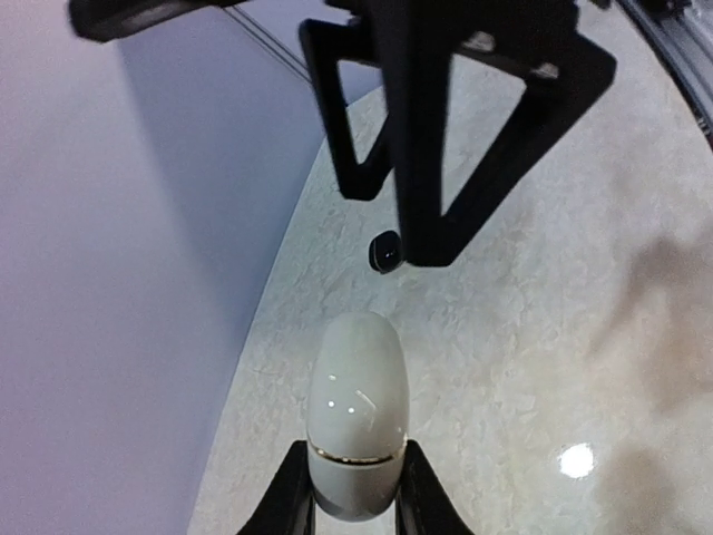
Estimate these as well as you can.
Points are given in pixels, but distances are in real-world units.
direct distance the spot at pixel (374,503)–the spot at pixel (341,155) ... 12.6cm
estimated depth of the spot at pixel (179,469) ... 52.9cm
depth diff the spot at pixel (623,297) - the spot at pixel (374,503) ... 17.6cm
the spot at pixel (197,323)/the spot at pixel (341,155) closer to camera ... the spot at pixel (341,155)
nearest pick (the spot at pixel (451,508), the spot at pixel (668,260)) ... the spot at pixel (451,508)
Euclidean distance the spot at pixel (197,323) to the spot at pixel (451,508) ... 62.9cm
